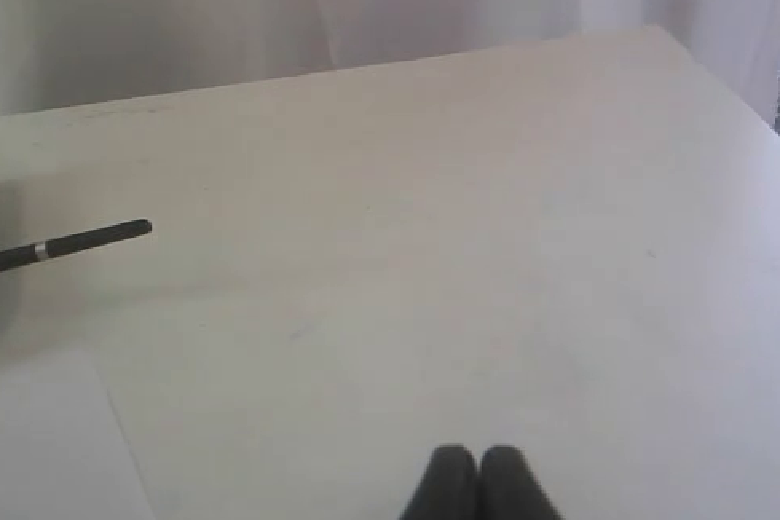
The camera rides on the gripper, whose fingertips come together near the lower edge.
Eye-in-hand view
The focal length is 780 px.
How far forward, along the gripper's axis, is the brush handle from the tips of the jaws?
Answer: 29.2 cm
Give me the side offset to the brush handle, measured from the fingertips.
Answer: left 23.4 cm
